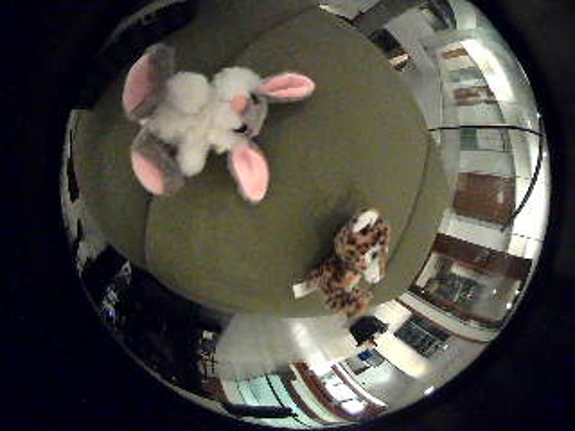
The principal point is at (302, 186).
The estimated distance from the surface at column 225, row 270 to the surface at column 329, row 187 is 20.8 centimeters.
Between the surface at column 225, row 270 and the surface at column 358, row 117, the one more in the foreground is the surface at column 225, row 270.
Looking at the surface at column 329, row 187 and the surface at column 406, row 191, what sits nearer the lens is the surface at column 329, row 187.
In this image, the depth of the surface at column 214, row 212 is roughly 15.1 centimeters.
From where the picture was taken, the surface at column 371, row 106 is about 23.5 centimeters away.
The camera sees the surface at column 229, row 85 at a depth of 8.3 centimeters.
